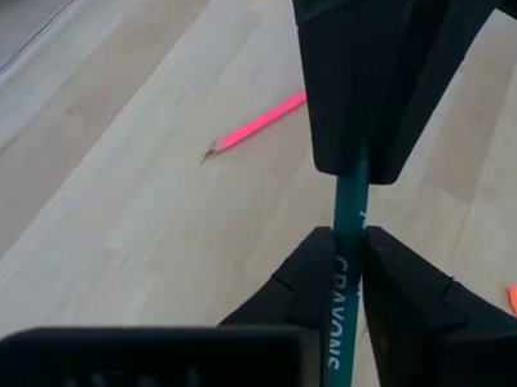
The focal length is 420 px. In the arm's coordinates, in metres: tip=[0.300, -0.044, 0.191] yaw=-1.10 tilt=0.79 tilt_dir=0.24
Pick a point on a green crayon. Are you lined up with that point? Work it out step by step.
Green crayon: at (350, 204)
Where the gripper would land if lowered vertically: (261, 319)
Offset right in the picture ≈ -0.004 m
Offset up in the picture ≈ 0.008 m
Picture right, in the arm's axes = (cos(yaw), sin(yaw)) = (cos(-1.10), sin(-1.10)) = (0.454, -0.891)
Picture up, in the arm's axes = (-sin(yaw), cos(yaw)) = (0.891, 0.454)
Move = offset right · picture right + offset up · picture up = -0.004 · (0.454, -0.891) + 0.008 · (0.891, 0.454) = (0.005, 0.007) m
Goal = tip + move = (0.300, -0.044) + (0.005, 0.007) = (0.305, -0.037) m
Distance to move = √(0.005² + 0.007²) = 0.009 m
Lined up (within 0.02 m)? 0.009 < 0.02, so yes
